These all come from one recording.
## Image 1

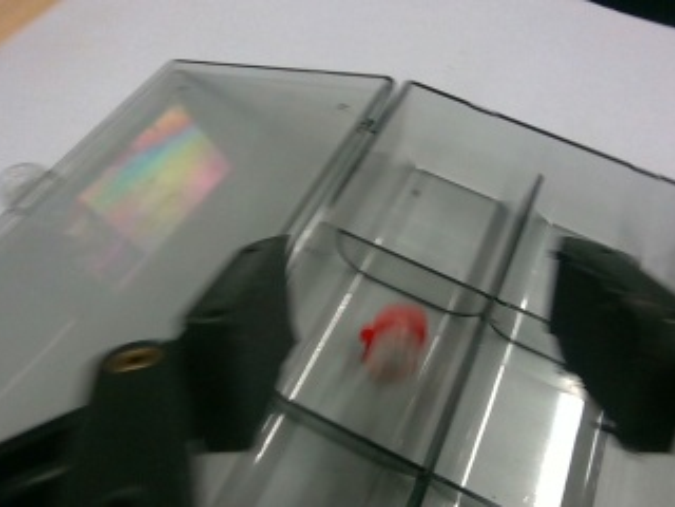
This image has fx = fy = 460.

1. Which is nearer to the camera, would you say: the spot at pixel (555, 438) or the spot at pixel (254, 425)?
The spot at pixel (254, 425) is closer.
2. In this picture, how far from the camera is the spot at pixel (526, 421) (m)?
Roughly 0.154 metres from the viewpoint.
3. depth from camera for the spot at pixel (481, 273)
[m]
It's 0.178 metres away.
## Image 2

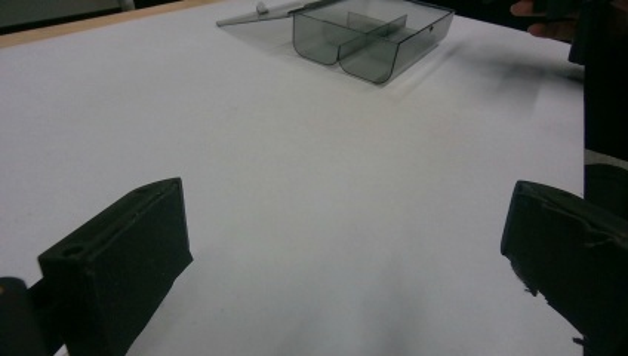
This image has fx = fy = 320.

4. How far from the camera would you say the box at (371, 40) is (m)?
0.308 metres, roughly.
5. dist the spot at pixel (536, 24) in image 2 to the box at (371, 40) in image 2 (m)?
The distance is about 0.241 metres.
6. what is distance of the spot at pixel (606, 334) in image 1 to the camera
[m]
That's 0.071 metres.
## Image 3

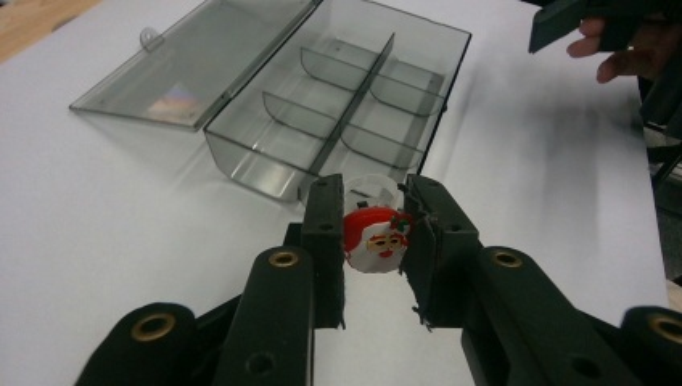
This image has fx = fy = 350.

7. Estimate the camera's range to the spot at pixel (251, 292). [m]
About 0.061 metres.
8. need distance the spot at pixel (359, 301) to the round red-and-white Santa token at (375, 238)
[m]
Close to 0.120 metres.
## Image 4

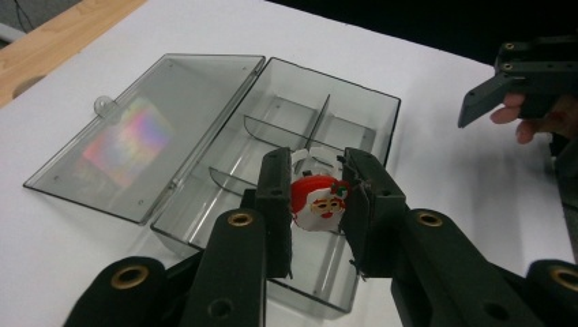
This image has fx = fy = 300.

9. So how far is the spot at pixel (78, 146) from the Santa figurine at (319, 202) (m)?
Estimated: 0.246 metres.
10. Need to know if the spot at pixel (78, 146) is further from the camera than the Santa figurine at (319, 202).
yes
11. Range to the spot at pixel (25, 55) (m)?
0.332 metres or so.
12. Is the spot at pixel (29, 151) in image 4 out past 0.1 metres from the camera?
yes
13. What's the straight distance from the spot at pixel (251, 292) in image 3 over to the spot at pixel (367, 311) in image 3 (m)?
They're about 0.146 metres apart.
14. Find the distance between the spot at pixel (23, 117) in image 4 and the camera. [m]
It's roughly 0.260 metres from the lens.
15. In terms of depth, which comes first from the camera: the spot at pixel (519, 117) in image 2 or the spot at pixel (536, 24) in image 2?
The closer one is the spot at pixel (519, 117) in image 2.
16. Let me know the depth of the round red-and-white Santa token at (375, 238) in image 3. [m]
0.089 metres or so.
